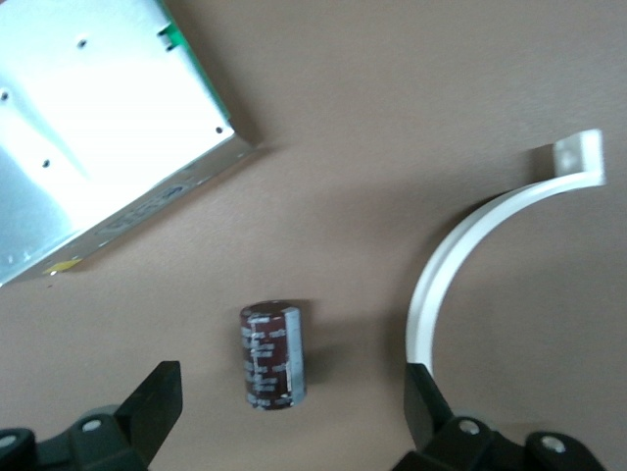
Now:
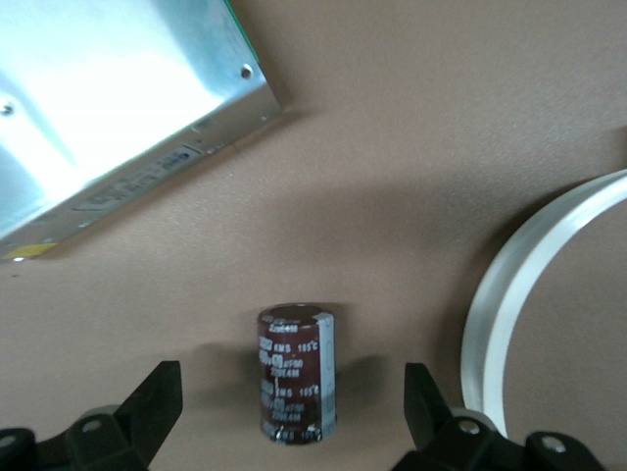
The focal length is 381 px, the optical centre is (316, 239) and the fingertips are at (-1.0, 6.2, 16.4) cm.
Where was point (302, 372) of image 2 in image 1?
[274, 353]
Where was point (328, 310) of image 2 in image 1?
[296, 305]
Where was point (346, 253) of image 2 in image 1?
[310, 259]
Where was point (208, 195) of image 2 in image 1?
[199, 217]
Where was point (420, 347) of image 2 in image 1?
[373, 333]
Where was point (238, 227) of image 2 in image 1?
[224, 241]
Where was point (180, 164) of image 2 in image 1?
[176, 194]
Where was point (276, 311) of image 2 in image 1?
[255, 307]
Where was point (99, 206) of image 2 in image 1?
[114, 230]
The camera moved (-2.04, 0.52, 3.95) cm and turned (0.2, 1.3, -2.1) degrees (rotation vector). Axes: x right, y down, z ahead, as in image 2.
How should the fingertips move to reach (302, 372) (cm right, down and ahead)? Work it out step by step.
Match in image 1: (274, 353)
Lens distortion: small
Without the rotation = (274, 353) rotated by (-0.2, -1.3, 2.1) degrees = (261, 353)
Disparity in x = 261 - 302 = -41 px
Pixels from centre = 261 - 316 = -55 px
Depth = (focal length * move right - pixels from centre * move ahead) / disparity = (381 * (-2.04) - (-55) * 3.95) / (-41) = (-777.24 - (-217.25)) / (-41) = -559.99 / (-41) = 13.7 cm
Right of the camera = (x - centre x) * depth / focal length = (302 - 316) * 13.7 / 381 = -0.5 cm
Down from the camera = (y - centre y) * depth / focal length = (372 - 239) * 13.7 / 381 = 4.8 cm
Offset = (right, down, depth) - fingertips = (-0.5, 4.8, 13.7) - (-1.0, 6.2, 16.4) = (0.5, -1.4, -2.7) cm
If I closed now, would that point be between the fingertips? maybe
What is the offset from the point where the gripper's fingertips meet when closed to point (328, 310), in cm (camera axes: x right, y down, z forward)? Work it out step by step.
Match in image 1: (296, 305)
Lens distortion: small
Without the rotation = (296, 305) rotated by (-0.2, -1.3, 2.1) degrees = (285, 306)
Disparity in x = 285 - 328 = -43 px
Pixels from centre = 285 - 316 = -31 px
Depth = (focal length * move right - pixels from centre * move ahead) / disparity = (381 * (-2.04) - (-31) * 3.95) / (-43) = (-777.24 - (-122.45)) / (-43) = -654.79 / (-43) = 15.2 cm
Right of the camera = (x - centre x) * depth / focal length = (328 - 316) * 15.2 / 381 = 0.5 cm
Down from the camera = (y - centre y) * depth / focal length = (310 - 239) * 15.2 / 381 = 2.8 cm
Offset = (right, down, depth) - fingertips = (0.5, 2.8, 15.2) - (-1.0, 6.2, 16.4) = (1.5, -3.4, -1.2) cm
If I closed now, would that point be between the fingertips? no
